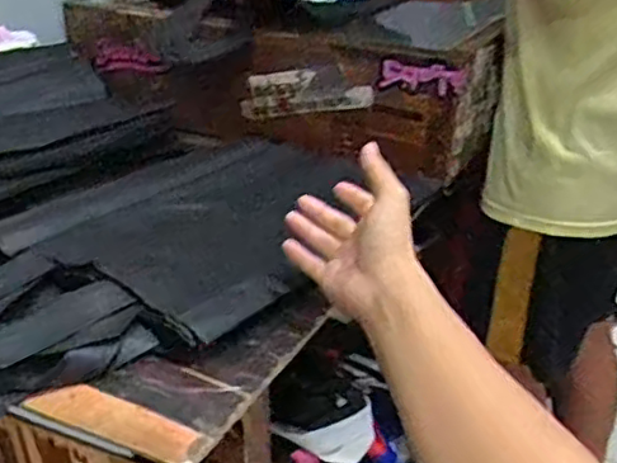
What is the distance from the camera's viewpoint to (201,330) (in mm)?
587

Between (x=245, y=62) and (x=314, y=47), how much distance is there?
108 mm

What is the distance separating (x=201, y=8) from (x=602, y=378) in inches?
36.16

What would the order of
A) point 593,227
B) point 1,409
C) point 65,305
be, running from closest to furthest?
point 1,409 → point 65,305 → point 593,227

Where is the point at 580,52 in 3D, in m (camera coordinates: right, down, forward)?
(0.347, -0.228, 0.941)

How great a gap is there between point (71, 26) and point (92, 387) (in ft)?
2.461

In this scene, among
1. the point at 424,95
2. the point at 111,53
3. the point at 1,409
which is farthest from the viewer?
the point at 111,53

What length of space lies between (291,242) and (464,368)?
0.702 ft

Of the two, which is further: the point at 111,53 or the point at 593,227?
the point at 111,53

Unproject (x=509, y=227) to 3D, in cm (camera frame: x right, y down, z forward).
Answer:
(27.7, -0.5, 102.4)

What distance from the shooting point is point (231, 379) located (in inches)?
21.67

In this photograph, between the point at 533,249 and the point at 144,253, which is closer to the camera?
the point at 144,253

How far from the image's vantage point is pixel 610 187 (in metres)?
0.975

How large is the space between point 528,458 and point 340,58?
2.131 ft

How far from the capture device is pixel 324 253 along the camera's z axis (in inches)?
23.77

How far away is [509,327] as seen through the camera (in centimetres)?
109.2

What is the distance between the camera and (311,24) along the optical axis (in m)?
0.957

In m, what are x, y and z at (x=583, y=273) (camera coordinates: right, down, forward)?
(0.441, 0.067, 1.197)

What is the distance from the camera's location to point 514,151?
1.033m

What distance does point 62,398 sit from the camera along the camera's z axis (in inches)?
20.85

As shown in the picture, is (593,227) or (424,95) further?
(593,227)

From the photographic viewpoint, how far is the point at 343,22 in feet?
3.105

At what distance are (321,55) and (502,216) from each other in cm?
34.1
